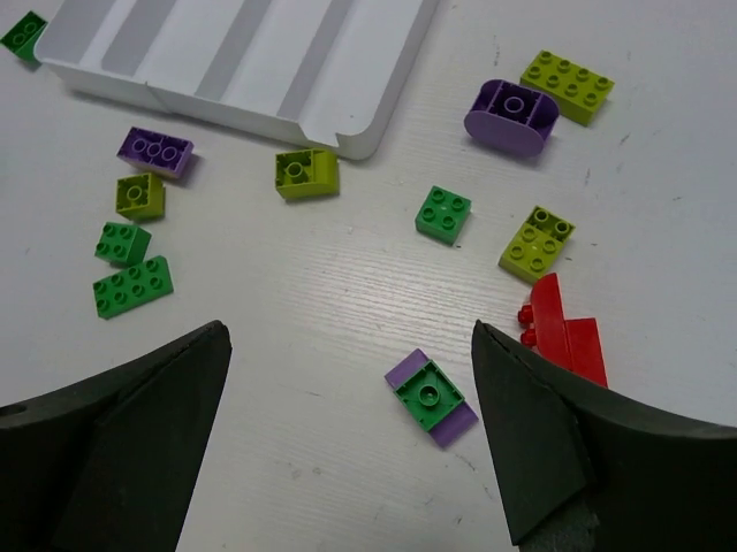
the purple plate at pixel x=454, y=424 camera range: 29.2cm.
the yellow-green square at pixel x=538, y=242 camera range: 31.7cm.
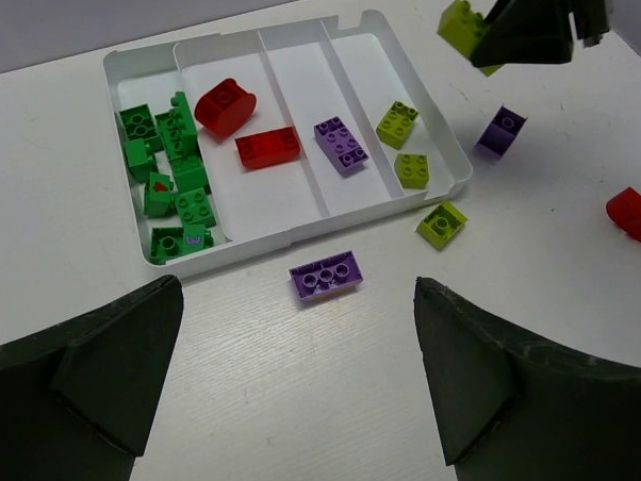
the white tray at pixel x=267, y=205 camera range: 43.7cm.
the purple brick at pixel x=327, y=275 camera range: 40.2cm.
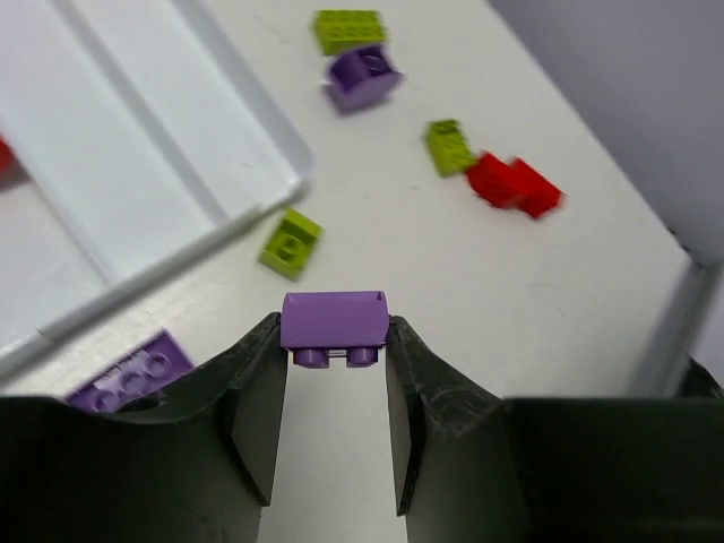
the tabletop at pixel x=487, y=307 camera range: 39.8cm.
the spot at pixel x=109, y=186 camera range: 29.0cm.
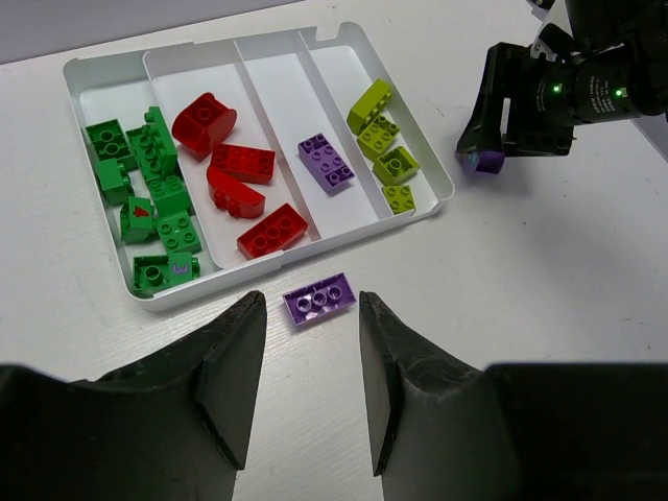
the tray at pixel x=332, y=68 camera range: 51.5cm.
the spot at pixel x=521, y=20 camera range: 62.6cm.
